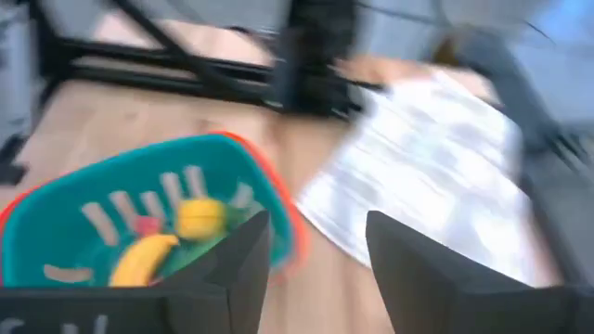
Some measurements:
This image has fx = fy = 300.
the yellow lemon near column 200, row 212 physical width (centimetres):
5.1
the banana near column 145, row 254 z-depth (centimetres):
29.9
